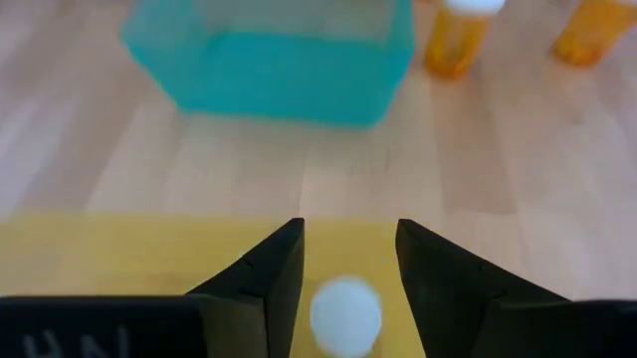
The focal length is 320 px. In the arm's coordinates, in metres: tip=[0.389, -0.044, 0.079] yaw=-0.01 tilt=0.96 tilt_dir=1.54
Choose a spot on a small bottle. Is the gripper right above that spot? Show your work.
Small bottle: pixel (465, 15)
Going straight down, the gripper lands at: (336, 304)
Gap right in the image ~ 0.092 m
Gap up in the image ~ 0.179 m
Image right, in the arm's axes = (cos(yaw), sin(yaw)) = (cos(-0.01), sin(-0.01)) = (1.000, -0.010)
Image up, in the arm's axes = (-sin(yaw), cos(yaw)) = (0.010, 1.000)
Move = gap right * image right + gap up * image up = 0.092 * (1.000, -0.010) + 0.179 * (0.010, 1.000) = (0.094, 0.178) m
New position = tip + move = (0.389, -0.044) + (0.094, 0.178) = (0.483, 0.134) m
Distance to move = sqrt(0.094**2 + 0.178**2) = 0.201 m
Lined up (within 0.02 m)? 0.201 >= 0.02, so no
